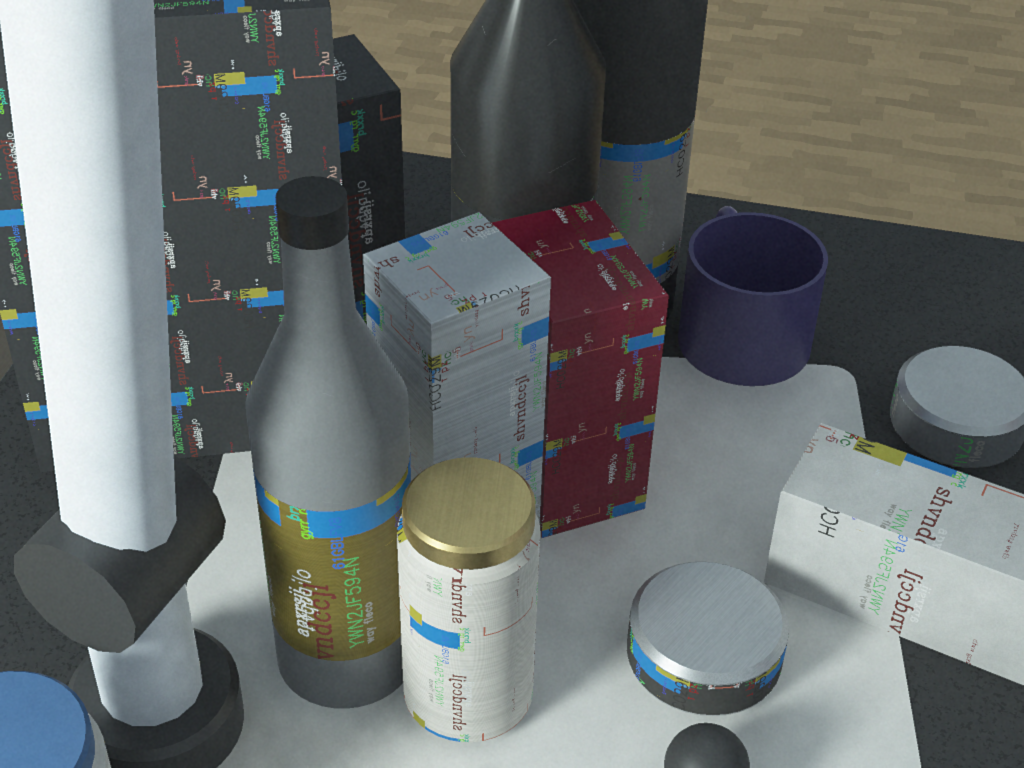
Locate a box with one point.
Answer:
(594, 364)

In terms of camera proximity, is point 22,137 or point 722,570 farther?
point 722,570

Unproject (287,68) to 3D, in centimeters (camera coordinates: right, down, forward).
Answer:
(-11.5, -16.2, 79.9)

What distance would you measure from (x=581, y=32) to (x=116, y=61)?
384 mm

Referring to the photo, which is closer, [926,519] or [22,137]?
[22,137]

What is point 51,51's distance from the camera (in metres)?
0.508

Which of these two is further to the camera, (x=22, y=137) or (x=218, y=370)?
(x=218, y=370)

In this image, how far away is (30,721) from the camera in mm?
665

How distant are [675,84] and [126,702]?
1.565 feet

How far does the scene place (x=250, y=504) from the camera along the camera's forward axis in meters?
0.935

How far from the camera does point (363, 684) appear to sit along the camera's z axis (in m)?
0.814

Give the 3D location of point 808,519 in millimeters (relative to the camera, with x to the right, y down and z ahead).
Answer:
(162, 74, 849)

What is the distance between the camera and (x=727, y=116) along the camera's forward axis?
300.0 centimetres

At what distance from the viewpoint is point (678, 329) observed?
1069 millimetres

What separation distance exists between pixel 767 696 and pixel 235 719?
28.2cm

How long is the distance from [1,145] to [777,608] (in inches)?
18.67

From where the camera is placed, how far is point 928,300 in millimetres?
1099

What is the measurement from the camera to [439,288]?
0.755 meters
